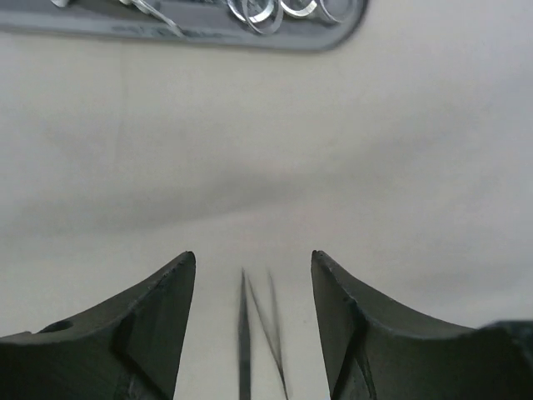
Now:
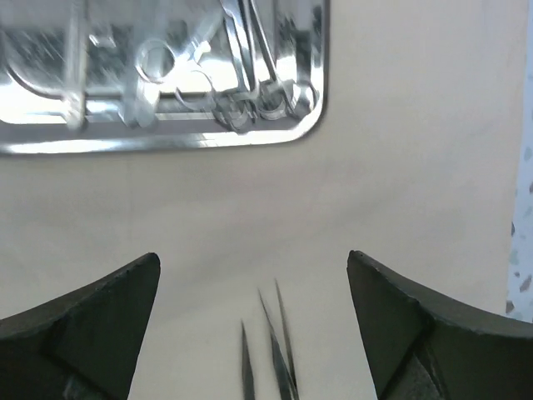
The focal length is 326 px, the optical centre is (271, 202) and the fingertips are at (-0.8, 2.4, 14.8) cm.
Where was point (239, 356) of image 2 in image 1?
[236, 310]
